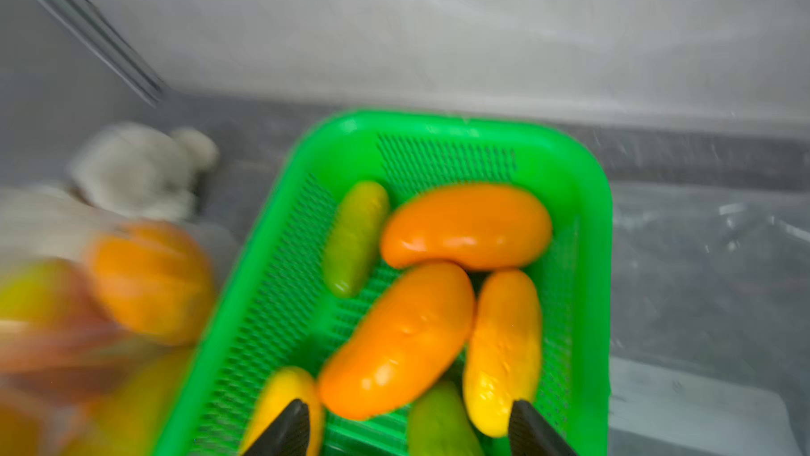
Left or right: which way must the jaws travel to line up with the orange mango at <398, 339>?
left
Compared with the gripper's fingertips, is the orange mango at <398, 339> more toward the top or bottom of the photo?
top
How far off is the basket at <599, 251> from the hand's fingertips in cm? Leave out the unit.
16.1
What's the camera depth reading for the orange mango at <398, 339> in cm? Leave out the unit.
22.2
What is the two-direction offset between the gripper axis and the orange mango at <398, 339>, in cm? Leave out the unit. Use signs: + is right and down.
[-1.2, 7.2]
